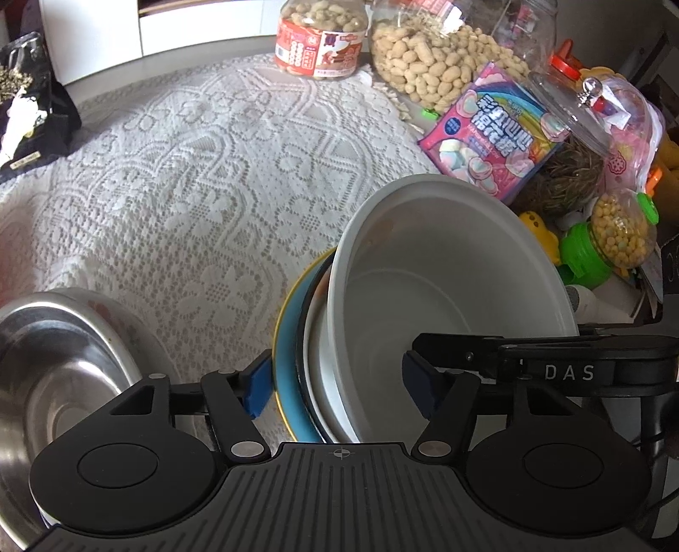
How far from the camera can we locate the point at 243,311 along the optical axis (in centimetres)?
21.8

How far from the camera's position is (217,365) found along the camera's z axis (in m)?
0.20

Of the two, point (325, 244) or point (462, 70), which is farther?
point (462, 70)

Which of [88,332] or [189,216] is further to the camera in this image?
[189,216]

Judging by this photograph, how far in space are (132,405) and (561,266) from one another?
14.88 inches

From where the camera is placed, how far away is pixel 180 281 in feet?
0.71

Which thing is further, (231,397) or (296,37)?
(296,37)

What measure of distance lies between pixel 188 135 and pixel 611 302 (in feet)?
1.82

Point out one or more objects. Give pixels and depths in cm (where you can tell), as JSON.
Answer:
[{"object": "peanut jar", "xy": [318, 38], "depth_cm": 30.7}, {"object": "white plate", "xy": [316, 382]}, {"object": "black packet", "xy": [30, 114]}, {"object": "lace tablecloth", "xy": [191, 191]}, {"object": "pink marshmallow bag", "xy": [496, 131], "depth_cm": 27.3}, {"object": "white bowl", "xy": [446, 271], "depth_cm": 17.1}]

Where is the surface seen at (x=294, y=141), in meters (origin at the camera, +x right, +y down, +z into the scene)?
(-0.047, -0.142, 0.301)

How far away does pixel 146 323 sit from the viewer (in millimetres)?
196

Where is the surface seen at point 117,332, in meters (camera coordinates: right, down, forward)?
(-0.117, 0.027, 0.135)

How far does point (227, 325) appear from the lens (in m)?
0.21

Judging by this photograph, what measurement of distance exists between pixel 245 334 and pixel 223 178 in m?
0.14

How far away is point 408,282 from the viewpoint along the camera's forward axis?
16.7 centimetres

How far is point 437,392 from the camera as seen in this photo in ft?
0.32

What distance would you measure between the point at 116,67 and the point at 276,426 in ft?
5.31

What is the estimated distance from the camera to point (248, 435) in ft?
0.21
